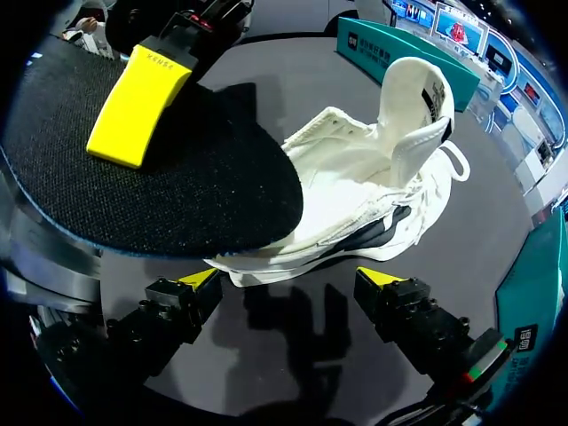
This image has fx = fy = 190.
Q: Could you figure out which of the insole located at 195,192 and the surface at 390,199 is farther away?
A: surface at 390,199
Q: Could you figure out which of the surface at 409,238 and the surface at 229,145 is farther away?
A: surface at 409,238
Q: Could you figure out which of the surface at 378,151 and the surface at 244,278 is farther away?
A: surface at 244,278
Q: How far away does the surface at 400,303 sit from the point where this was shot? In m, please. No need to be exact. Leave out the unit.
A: 0.06
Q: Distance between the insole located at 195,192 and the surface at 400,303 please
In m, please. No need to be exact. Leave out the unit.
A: 0.09
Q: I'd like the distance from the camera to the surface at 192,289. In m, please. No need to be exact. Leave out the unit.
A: 0.07
